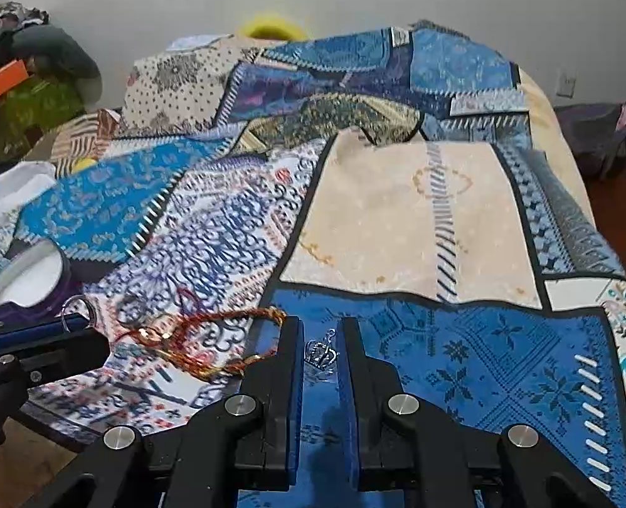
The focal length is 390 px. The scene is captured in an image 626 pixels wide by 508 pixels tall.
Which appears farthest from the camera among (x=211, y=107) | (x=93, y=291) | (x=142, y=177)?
(x=211, y=107)

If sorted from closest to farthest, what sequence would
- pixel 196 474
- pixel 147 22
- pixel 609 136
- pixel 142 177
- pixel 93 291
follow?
1. pixel 196 474
2. pixel 93 291
3. pixel 142 177
4. pixel 609 136
5. pixel 147 22

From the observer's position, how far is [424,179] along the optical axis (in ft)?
1.069

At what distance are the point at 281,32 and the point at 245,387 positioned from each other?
1526 mm

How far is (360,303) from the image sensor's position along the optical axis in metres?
0.214

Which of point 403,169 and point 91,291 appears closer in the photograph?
point 91,291

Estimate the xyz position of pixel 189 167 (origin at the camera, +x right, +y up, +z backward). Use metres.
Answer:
(-0.134, 0.092, -0.398)

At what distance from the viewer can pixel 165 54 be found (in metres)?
0.671

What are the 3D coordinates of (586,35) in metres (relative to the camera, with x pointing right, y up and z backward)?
(1.128, 0.877, -1.101)

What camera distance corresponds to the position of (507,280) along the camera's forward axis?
226 mm

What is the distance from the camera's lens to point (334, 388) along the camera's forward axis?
174 millimetres

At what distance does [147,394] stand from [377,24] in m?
1.488

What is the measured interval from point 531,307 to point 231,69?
25.87 inches

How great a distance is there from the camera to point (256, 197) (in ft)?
0.933

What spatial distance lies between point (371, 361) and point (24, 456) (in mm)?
180

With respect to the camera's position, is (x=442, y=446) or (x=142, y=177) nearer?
(x=442, y=446)

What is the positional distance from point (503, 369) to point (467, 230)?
0.369 ft

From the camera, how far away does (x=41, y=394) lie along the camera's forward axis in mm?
174

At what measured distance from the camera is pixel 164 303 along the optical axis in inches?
8.88

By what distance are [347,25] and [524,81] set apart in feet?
3.116

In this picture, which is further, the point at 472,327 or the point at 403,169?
the point at 403,169

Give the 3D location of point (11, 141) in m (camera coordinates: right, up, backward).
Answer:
(-1.335, 0.478, -1.278)

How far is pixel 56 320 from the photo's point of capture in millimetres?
153
